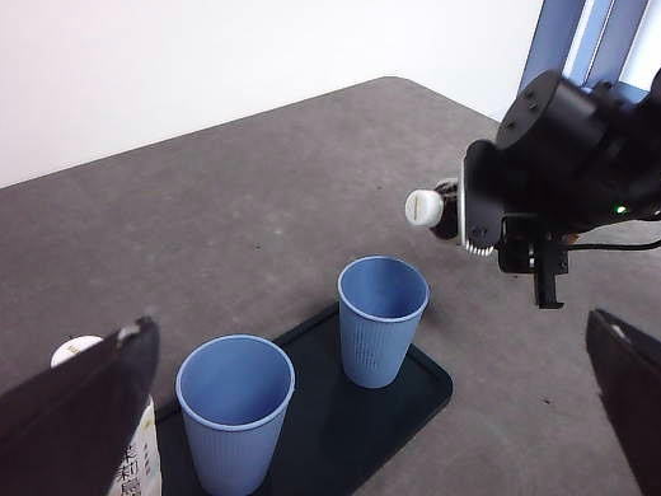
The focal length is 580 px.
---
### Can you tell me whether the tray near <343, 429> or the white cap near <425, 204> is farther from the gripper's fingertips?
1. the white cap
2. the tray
2

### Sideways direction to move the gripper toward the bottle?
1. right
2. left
2

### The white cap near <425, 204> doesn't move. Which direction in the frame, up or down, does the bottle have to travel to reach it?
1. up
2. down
1

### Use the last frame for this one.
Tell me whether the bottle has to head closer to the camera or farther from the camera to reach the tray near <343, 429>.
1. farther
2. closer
1

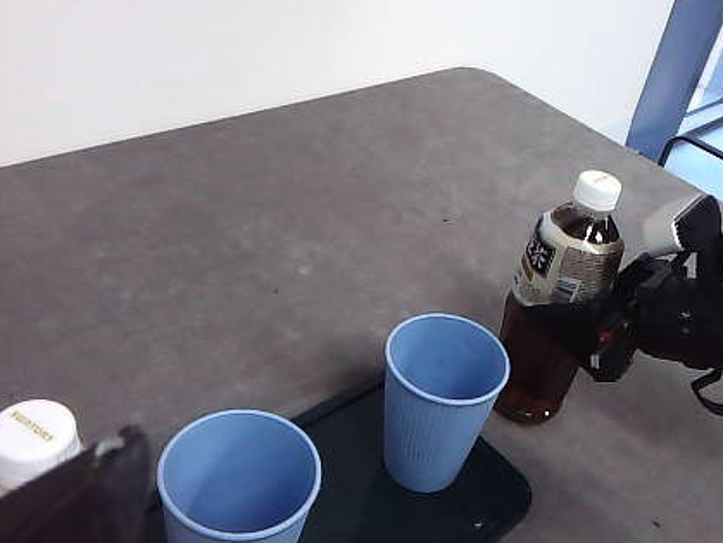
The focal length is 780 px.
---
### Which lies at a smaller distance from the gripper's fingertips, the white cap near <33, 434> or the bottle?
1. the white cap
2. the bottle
1

